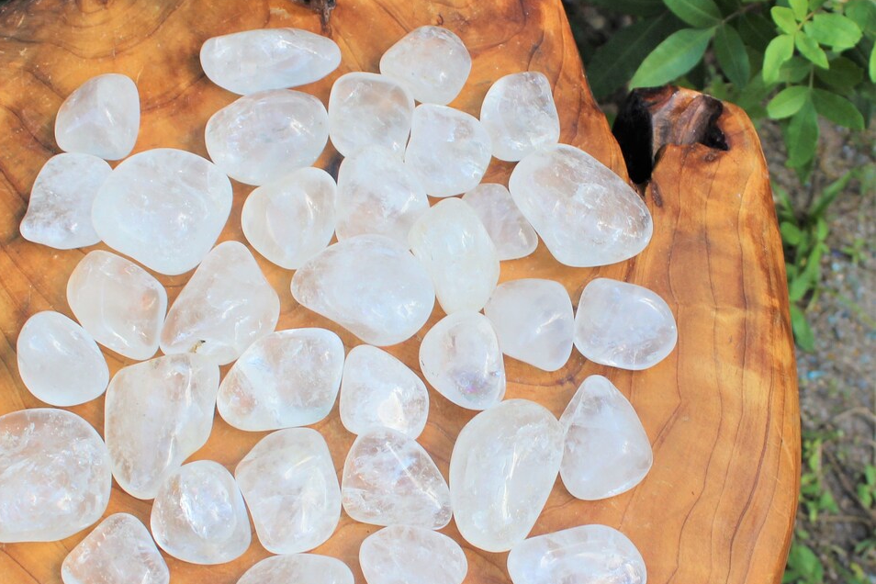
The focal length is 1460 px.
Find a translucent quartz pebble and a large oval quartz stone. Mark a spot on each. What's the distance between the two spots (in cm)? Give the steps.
Translucent quartz pebble: at (503, 473), depth ≈ 34.1 cm
Large oval quartz stone: at (578, 577), depth ≈ 33.1 cm
Gap across the image ≈ 2.8 cm
Depth gap = 34.1 - 33.1 = 1.0 cm
Distance = √(gap across the image² + depth gap²) = √(2.8² + 1.0²) = 3.0 cm
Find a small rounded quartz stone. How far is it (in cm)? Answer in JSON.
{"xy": [38, 476], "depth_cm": 33.3}
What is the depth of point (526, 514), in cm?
34.0
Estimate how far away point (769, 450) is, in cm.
34.3
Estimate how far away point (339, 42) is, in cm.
36.7
